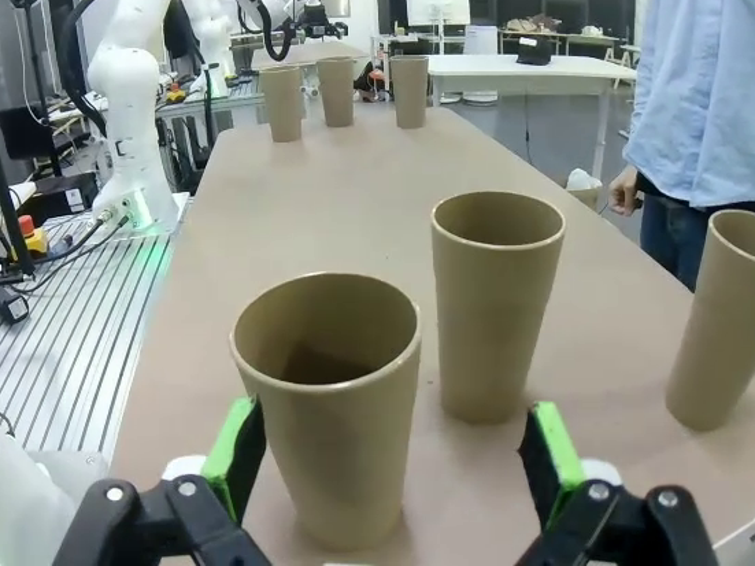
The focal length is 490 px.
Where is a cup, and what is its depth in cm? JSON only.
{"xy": [500, 311], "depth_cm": 29.3}
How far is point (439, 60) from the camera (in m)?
2.102
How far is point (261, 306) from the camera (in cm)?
23.4
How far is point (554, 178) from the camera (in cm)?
314.1
